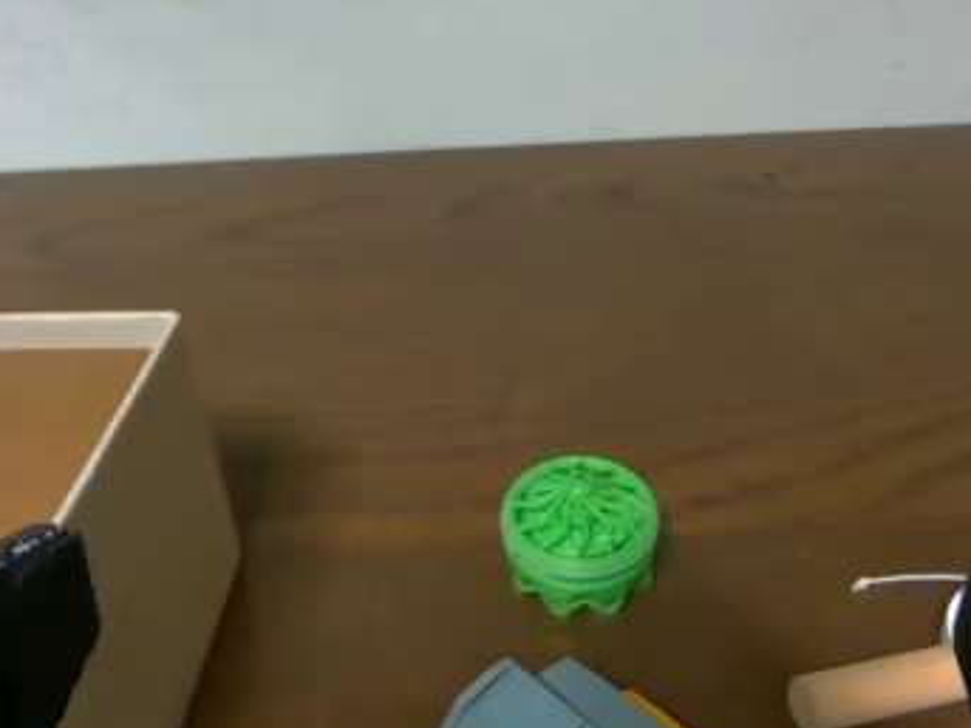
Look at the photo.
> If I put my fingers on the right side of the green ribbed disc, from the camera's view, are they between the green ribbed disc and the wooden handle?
Yes
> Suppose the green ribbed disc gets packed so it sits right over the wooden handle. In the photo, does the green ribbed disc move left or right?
Right
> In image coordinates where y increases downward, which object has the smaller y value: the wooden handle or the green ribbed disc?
The green ribbed disc
